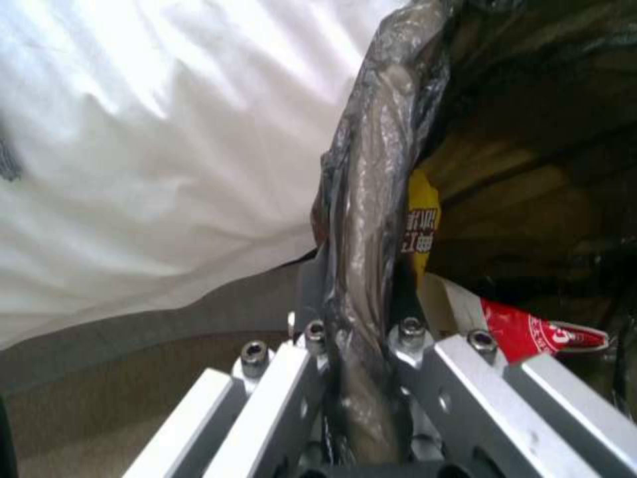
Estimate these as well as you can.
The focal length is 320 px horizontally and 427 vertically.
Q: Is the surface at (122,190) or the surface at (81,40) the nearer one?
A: the surface at (81,40)
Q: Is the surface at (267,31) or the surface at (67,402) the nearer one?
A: the surface at (267,31)
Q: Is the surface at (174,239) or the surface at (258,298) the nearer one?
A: the surface at (174,239)
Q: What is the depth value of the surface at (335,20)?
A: ~9.9 inches
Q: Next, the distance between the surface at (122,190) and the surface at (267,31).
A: ~6.4 inches
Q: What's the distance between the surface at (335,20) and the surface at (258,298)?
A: ~15.3 inches
